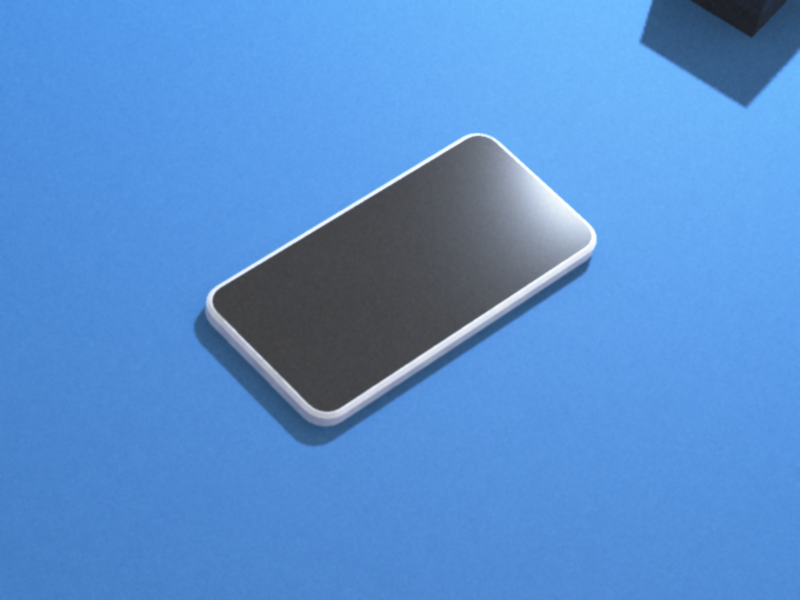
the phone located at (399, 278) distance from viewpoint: 1.029 m
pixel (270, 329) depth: 1.003 m
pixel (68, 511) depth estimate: 0.949 m
